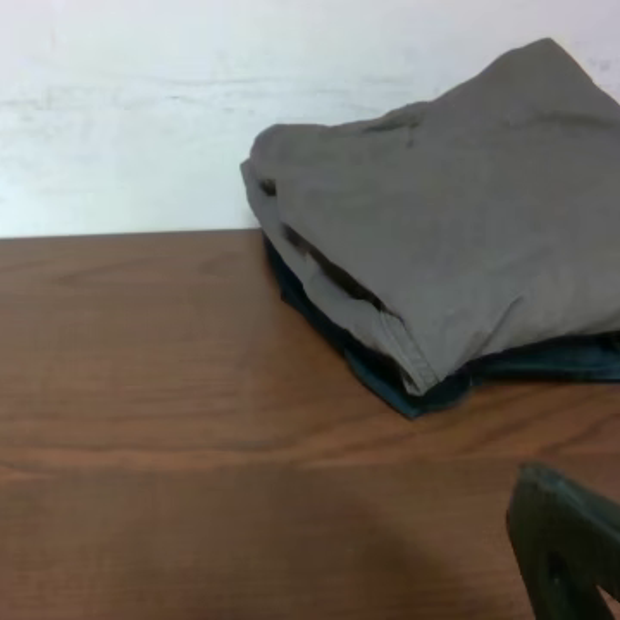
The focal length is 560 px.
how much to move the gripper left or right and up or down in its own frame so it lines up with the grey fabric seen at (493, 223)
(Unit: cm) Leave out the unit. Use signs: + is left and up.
-16.1, -2.4
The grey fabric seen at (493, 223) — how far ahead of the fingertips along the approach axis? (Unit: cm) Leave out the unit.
26.3
